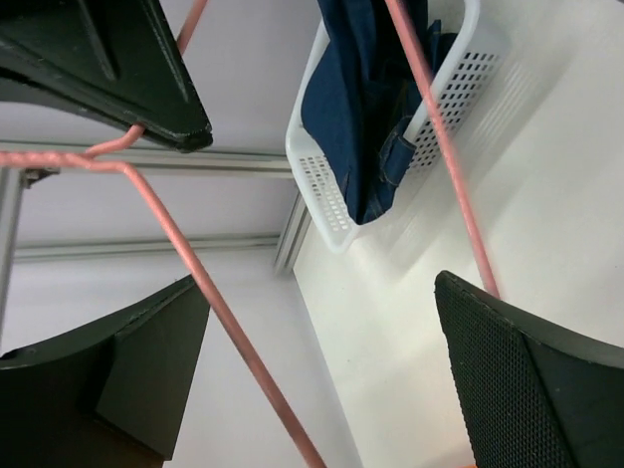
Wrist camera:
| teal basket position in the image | not found |
| measured distance the spot at (87, 375) to the spot at (217, 360) | 29 inches |
| the white perforated plastic basket at (327, 198) depth value | 24 inches |
| real distance the dark navy denim jeans at (357, 84) to the spot at (307, 385) | 24 inches |
